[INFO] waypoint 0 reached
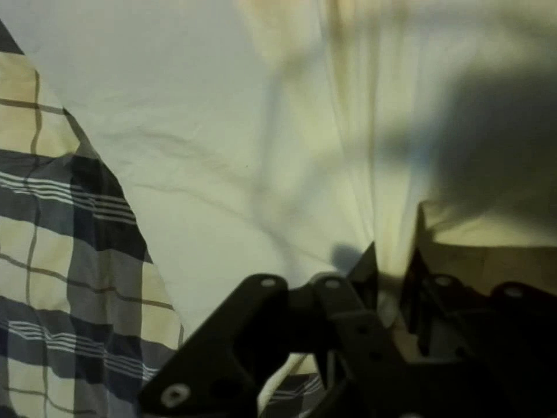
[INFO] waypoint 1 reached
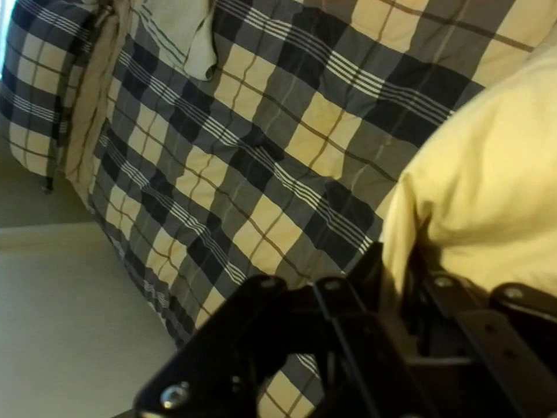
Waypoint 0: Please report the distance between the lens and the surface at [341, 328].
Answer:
The camera is 0.099 m from the surface at [341, 328].
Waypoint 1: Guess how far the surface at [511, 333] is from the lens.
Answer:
That's 0.093 m.
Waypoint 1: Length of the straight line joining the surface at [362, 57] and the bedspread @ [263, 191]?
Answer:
0.403 m or so.
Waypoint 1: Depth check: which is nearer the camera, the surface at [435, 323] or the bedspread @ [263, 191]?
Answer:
The closer one is the surface at [435, 323].
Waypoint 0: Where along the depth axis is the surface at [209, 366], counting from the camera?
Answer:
Roughly 0.093 m.
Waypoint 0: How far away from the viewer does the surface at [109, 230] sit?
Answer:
Looks like 0.718 m.
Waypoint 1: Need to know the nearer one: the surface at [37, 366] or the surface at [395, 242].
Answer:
That's the surface at [395, 242].
